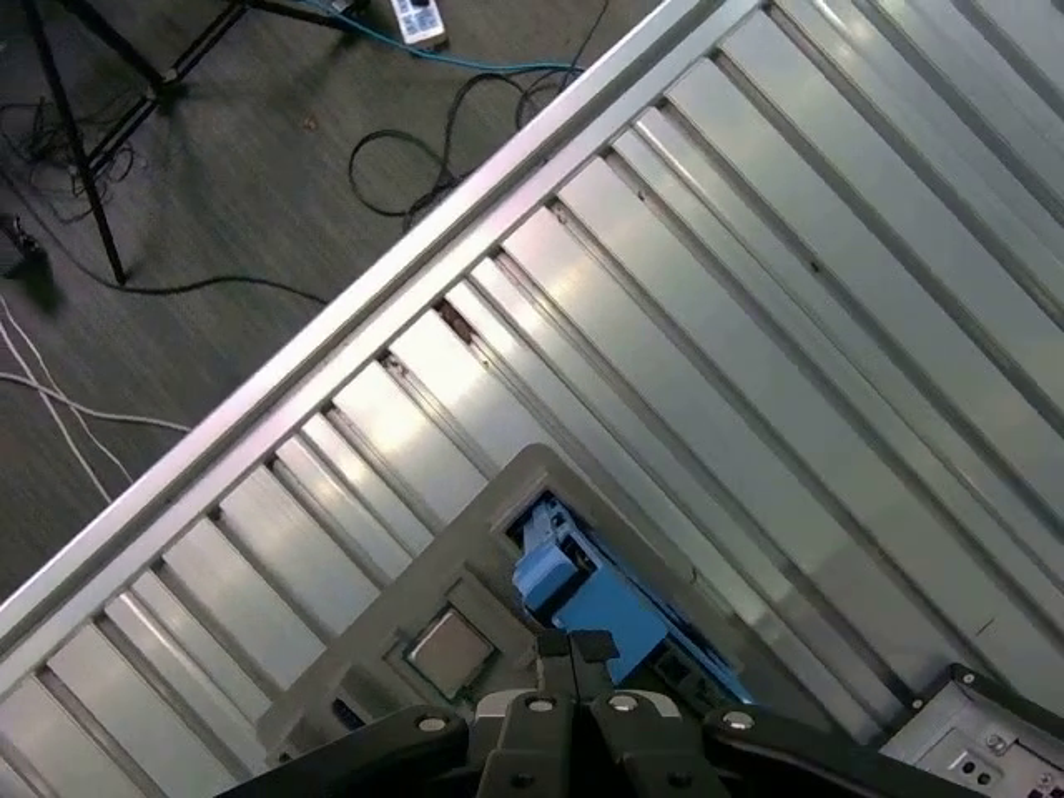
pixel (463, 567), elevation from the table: 1.8 centimetres
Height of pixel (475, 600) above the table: 1.7 centimetres
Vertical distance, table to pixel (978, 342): 0.0 centimetres
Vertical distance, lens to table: 34.6 centimetres
